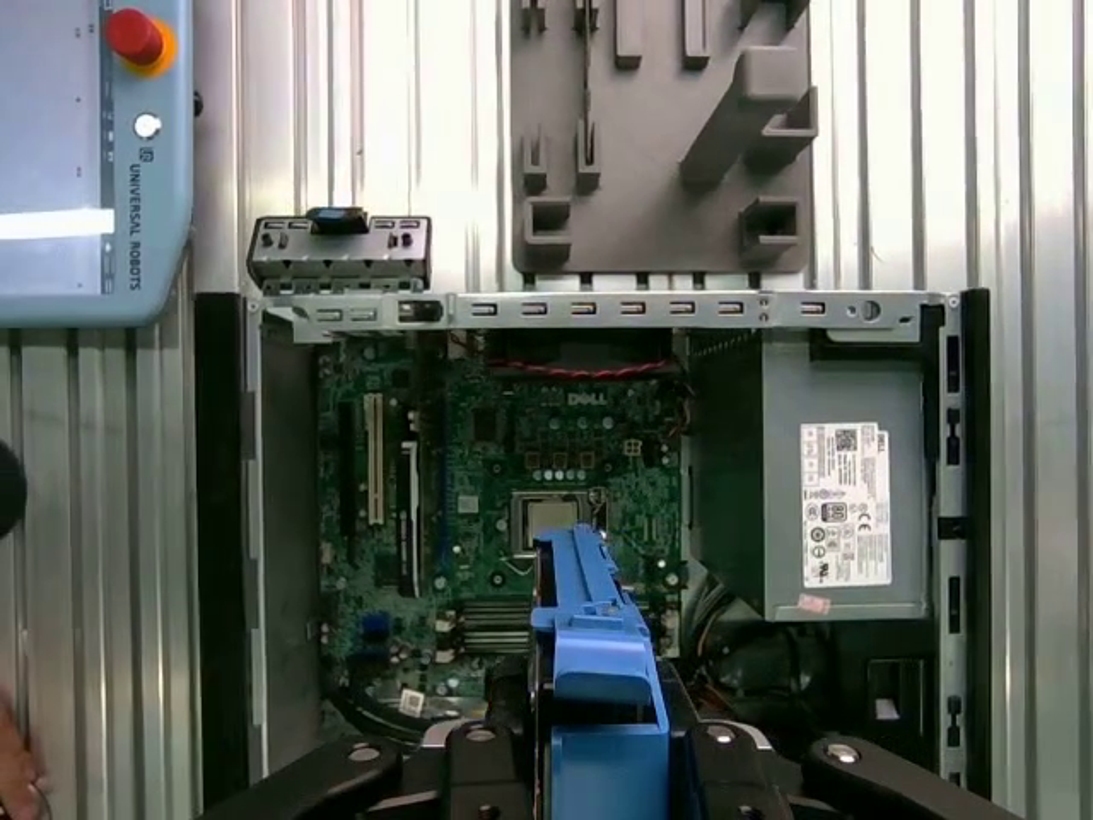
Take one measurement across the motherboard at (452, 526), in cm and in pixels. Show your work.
True size ≈ 24.4 cm
Endpoints: (321, 526), (683, 526)
Size in the image = 683 - 321 = 362 px
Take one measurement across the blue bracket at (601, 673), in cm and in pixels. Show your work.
True size ≈ 1.9 cm
Endpoints: (554, 679), (655, 668)
Size in the image = √((655 - 554)² + (679 - 668)²) = 102 px
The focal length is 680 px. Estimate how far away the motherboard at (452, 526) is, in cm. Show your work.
Depth = focal length × true size / size in the image = 680 × 24.4 / 362 = 45.8 cm
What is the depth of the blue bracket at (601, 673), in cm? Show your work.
Depth = focal length × true size / size in the image = 680 × 1.9 / 102 = 12.7 cm
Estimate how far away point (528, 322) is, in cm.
29.9
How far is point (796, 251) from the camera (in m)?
0.472
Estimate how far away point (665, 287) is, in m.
0.474
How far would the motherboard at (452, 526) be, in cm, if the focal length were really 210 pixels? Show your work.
Depth = focal length × true size / size in the image = 210 × 24.4 / 362 = 14.2 cm
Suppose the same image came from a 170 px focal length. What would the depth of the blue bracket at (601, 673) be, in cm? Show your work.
Depth = focal length × true size / size in the image = 170 × 1.9 / 102 = 3.2 cm
